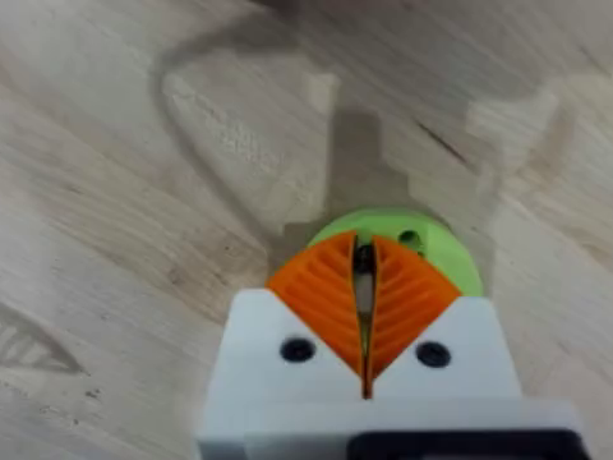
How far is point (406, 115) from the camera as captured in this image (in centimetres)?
20.5

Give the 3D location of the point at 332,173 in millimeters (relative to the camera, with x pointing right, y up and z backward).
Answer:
(12, 26, -214)

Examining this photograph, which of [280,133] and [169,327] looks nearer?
[280,133]

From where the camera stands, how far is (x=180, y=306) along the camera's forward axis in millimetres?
238

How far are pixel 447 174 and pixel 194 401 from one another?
0.177 meters

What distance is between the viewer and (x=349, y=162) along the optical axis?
0.697ft

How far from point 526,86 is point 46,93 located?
0.207m

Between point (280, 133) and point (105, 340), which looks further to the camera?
point (105, 340)

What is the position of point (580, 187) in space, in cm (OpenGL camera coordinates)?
(13.1, 2.0, -21.2)

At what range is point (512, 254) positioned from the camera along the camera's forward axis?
22.4cm

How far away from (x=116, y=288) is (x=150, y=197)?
5.0 centimetres

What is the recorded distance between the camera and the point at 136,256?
0.757ft

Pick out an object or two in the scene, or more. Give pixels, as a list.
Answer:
- disc (442, 257)

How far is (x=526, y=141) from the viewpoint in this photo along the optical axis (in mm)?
206

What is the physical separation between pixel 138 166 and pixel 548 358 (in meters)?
0.229

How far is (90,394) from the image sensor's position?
0.257 meters

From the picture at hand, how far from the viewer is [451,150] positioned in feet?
0.685
